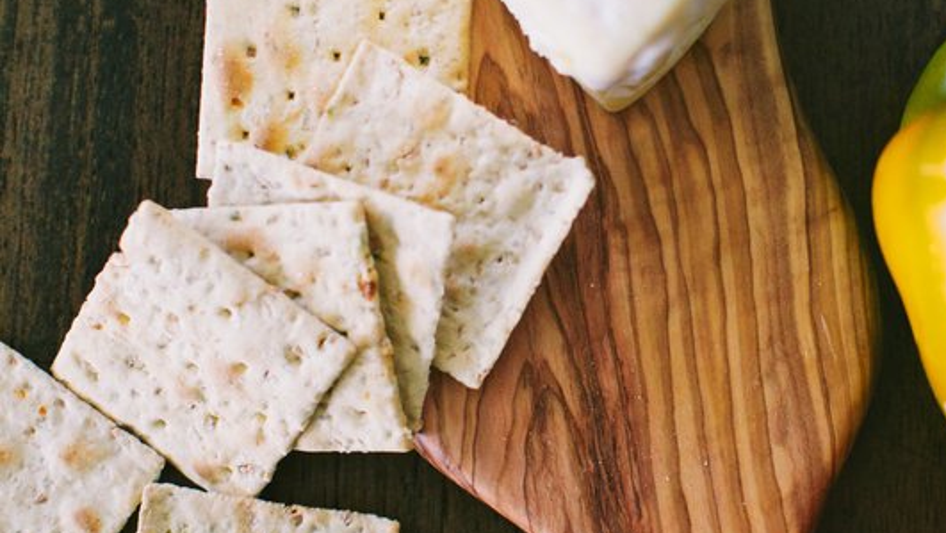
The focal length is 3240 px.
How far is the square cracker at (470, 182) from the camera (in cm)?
57.2
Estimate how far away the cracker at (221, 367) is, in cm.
57.2
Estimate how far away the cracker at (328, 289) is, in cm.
57.0
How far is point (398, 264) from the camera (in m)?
0.57
